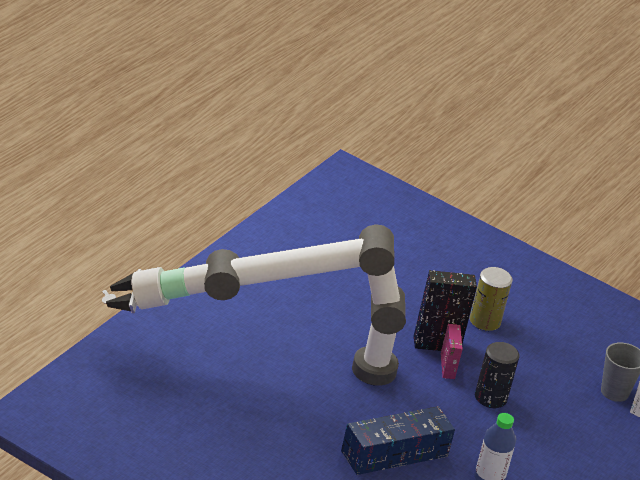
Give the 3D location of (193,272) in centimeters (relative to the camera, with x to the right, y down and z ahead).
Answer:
(-24.1, 6.2, 439.2)

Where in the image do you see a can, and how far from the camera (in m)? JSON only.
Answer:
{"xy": [490, 299], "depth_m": 4.670}

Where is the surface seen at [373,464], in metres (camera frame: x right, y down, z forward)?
(0.100, 0.420, 4.305)

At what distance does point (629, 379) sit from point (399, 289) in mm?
502

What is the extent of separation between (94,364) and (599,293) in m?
1.132

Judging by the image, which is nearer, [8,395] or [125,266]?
[8,395]

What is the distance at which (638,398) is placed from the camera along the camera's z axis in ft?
14.951

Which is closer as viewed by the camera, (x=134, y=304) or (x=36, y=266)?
(x=134, y=304)

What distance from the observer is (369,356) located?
14.795ft

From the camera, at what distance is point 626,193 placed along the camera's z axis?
6.808m

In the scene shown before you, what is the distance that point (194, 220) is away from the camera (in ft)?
20.836

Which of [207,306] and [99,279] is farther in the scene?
[99,279]

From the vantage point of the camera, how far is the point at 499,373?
4.469 m

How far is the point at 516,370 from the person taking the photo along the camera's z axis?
4.635 metres

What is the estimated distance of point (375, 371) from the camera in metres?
4.504

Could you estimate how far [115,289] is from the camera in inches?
176.00

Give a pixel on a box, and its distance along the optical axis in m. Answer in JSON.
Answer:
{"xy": [451, 351], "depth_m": 4.536}

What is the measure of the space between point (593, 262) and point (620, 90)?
962mm

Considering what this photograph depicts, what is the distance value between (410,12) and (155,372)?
3.227 meters
